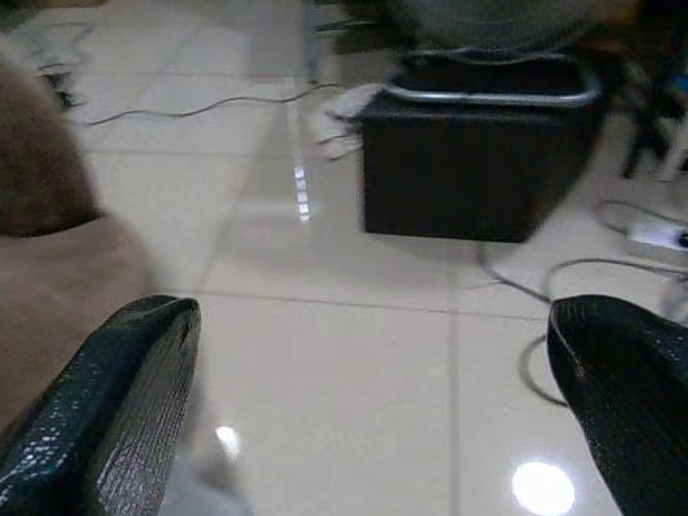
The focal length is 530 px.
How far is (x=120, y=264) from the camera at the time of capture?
26.83 inches

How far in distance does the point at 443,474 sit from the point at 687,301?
1.891ft

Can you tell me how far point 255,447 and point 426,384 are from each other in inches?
11.90

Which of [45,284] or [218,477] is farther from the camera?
[218,477]

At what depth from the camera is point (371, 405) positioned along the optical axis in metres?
0.88

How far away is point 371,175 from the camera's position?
107.7 cm

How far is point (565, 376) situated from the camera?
0.320ft

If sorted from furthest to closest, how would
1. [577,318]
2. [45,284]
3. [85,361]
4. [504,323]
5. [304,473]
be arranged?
[504,323] > [304,473] > [45,284] > [577,318] > [85,361]

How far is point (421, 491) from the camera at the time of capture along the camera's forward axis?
0.78 metres

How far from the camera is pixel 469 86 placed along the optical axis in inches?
38.54

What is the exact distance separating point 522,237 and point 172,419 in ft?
3.62

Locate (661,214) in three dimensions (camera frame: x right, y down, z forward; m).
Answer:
(0.689, -0.093, 1.166)

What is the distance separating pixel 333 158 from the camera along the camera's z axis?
4.589 feet

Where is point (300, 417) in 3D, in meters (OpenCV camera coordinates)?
(-0.072, 0.265, 0.874)

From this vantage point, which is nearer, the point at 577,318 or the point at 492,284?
the point at 577,318

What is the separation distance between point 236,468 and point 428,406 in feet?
1.06

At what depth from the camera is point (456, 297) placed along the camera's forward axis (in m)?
1.03

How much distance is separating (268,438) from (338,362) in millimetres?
179

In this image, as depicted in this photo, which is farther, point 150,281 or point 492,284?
point 492,284

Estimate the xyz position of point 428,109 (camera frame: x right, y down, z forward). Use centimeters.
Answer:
(15.3, -26.9, 97.2)

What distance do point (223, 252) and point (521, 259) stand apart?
63.3 cm

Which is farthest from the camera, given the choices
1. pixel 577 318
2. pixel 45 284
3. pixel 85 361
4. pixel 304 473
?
pixel 304 473

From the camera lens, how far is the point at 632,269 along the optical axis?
1.05m
